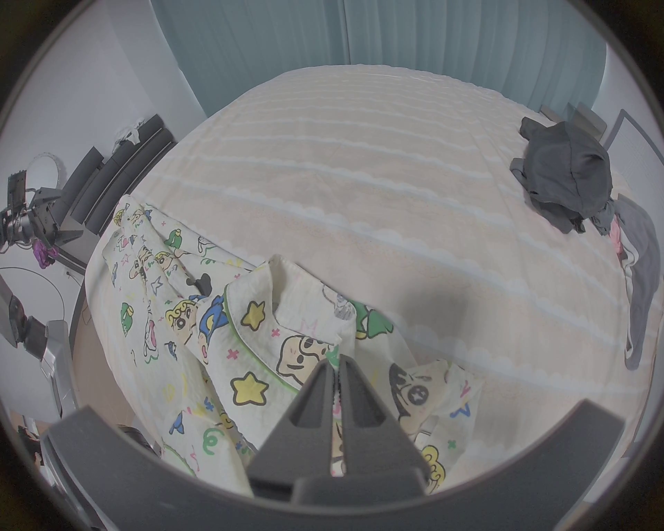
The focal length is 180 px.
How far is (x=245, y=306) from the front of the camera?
114 millimetres

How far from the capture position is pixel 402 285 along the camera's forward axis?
0.151 m

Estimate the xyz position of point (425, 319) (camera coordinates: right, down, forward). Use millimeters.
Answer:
(78, 45, 136)

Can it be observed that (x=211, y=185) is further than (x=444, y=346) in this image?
Yes

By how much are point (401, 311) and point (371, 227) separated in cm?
8.7

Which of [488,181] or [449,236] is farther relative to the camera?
[488,181]

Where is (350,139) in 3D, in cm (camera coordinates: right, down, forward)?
(3.1, -20.8, 25.7)

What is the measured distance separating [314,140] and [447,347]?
1.106ft

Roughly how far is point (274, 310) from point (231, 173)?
26.2 cm

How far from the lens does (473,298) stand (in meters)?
0.135

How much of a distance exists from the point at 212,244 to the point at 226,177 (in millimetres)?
145

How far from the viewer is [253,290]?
0.394 ft

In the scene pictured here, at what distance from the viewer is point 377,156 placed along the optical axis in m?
0.228

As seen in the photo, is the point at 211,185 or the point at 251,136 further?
the point at 251,136

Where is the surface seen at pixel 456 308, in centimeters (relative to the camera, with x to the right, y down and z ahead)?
(10.9, 3.7, 13.5)

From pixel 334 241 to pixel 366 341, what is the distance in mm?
104

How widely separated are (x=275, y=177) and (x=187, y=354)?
23.8 cm

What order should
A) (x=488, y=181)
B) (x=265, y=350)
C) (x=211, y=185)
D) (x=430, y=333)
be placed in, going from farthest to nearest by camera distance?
(x=211, y=185)
(x=488, y=181)
(x=430, y=333)
(x=265, y=350)

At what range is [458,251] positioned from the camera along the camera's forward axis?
0.508 ft

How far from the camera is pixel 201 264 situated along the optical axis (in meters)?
0.177

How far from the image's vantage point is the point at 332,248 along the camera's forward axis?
174 millimetres

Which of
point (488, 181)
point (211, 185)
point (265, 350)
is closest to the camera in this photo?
point (265, 350)

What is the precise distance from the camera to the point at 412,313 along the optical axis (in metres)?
0.140
